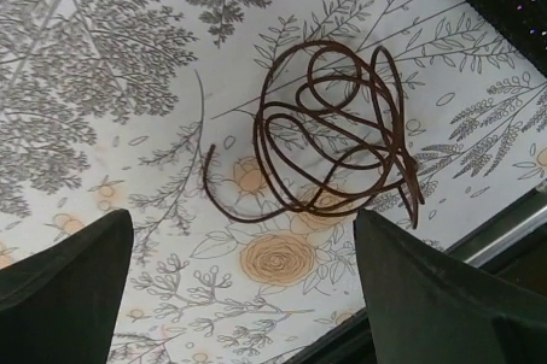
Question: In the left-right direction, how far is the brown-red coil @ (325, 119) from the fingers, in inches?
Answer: right by 1.3 in

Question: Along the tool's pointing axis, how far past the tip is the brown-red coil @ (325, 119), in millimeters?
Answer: 60 mm

